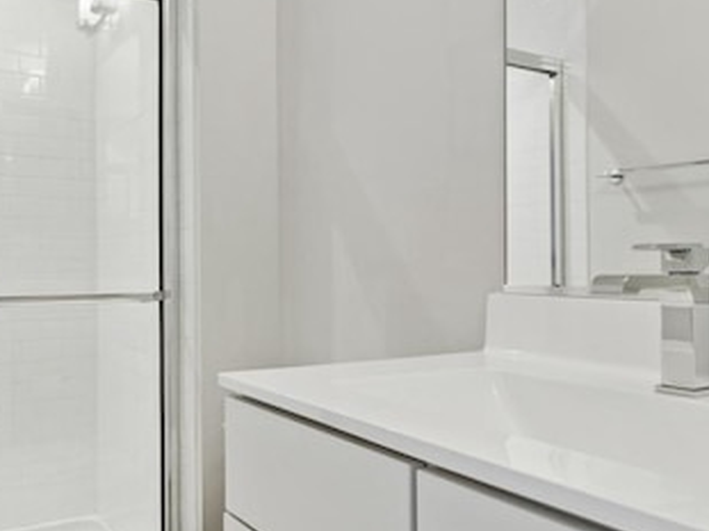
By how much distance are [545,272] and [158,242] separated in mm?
1073

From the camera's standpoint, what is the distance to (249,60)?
1.77 meters

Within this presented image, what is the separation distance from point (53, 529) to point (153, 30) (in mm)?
1453

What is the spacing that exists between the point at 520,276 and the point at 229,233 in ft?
2.62

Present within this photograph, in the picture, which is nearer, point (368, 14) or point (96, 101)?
point (368, 14)

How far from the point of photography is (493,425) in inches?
36.8

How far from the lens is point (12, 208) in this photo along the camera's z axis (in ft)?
5.79

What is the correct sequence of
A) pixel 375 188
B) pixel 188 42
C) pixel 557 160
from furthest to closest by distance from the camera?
pixel 188 42 → pixel 375 188 → pixel 557 160

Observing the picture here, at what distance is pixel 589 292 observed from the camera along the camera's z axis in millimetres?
1112

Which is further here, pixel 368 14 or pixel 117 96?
pixel 117 96

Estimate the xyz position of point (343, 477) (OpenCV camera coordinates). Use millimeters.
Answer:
(-15, 216, 729)

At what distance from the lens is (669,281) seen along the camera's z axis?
2.98 ft

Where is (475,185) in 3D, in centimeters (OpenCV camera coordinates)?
(21, -14, 128)

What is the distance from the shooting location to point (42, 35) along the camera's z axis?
1773mm

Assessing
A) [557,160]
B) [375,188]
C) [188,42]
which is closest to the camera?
[557,160]

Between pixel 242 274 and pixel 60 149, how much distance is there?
64 cm

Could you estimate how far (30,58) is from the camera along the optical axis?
1.76 metres

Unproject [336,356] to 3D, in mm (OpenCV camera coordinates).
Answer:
(-49, 208, 1626)

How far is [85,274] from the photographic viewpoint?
1863mm

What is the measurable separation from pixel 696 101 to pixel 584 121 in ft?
0.57

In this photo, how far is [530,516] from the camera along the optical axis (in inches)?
21.4

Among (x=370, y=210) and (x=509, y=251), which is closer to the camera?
(x=509, y=251)

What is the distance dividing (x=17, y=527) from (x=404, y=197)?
1422 mm
